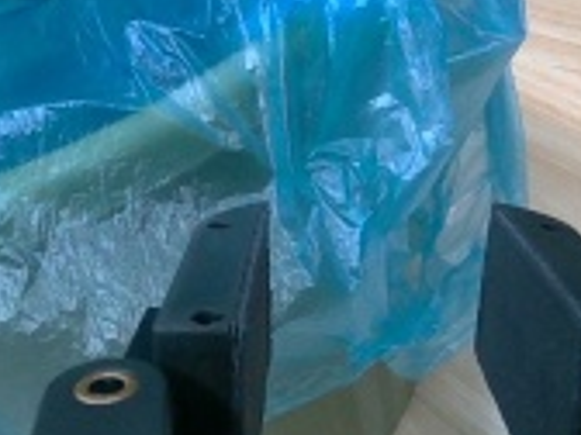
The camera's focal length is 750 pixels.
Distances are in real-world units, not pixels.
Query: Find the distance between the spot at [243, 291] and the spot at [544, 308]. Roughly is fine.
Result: Estimated: 3 cm.
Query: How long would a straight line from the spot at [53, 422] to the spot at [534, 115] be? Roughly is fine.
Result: Best guess: 36 cm.
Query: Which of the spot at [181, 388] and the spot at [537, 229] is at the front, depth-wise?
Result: I'd say the spot at [181, 388].
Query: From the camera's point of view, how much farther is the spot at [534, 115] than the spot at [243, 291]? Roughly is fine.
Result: Close to 30 cm.
